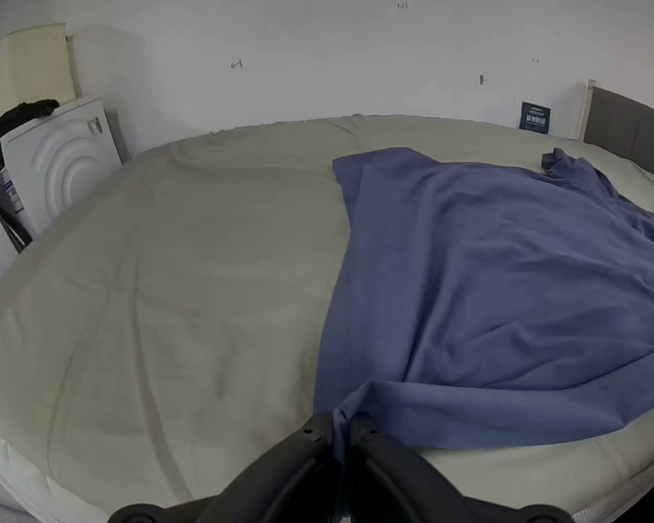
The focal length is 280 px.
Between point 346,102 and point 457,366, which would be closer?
point 457,366

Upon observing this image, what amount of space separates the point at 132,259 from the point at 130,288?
0.209ft

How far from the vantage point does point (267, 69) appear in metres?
0.927

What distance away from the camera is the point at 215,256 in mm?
286

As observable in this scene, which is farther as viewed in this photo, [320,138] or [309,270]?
[320,138]

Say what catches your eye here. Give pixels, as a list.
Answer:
- dark cloth [20, 113]

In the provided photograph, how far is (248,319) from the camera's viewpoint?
8.42 inches

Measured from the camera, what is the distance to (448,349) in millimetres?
170

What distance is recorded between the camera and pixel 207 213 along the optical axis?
369 mm

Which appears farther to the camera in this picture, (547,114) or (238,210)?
(547,114)

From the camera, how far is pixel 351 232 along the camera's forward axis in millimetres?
286

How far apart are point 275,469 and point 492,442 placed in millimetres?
130

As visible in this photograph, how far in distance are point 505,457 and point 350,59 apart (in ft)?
3.931

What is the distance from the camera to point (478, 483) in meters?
0.103

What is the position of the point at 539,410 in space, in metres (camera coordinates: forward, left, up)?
(0.115, -0.126, -0.085)

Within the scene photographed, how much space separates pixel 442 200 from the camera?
32.4cm

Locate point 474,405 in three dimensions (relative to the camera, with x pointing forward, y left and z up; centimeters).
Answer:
(12.3, -8.0, -7.7)

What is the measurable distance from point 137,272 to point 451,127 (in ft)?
2.910
